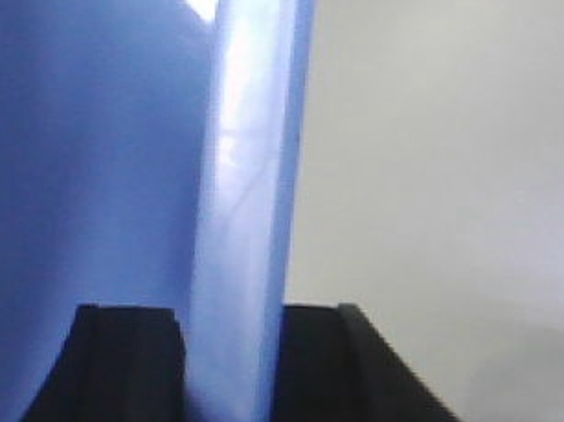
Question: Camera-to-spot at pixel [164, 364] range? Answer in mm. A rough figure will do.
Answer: Approximately 97 mm

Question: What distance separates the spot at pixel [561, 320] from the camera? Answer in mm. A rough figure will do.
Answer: Approximately 1137 mm

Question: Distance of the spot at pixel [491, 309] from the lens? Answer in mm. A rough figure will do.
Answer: Approximately 1181 mm

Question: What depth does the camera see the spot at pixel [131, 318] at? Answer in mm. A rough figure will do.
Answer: Approximately 104 mm

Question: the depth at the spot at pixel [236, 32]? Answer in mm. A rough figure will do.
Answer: Approximately 108 mm

